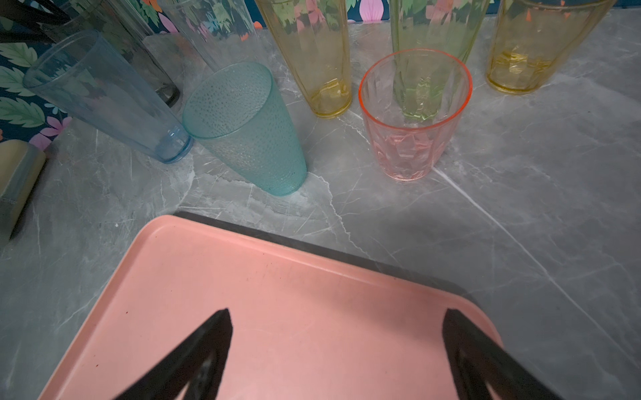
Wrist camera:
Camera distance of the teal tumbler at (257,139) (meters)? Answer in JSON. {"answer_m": 0.176}
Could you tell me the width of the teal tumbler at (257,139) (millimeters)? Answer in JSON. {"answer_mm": 69}
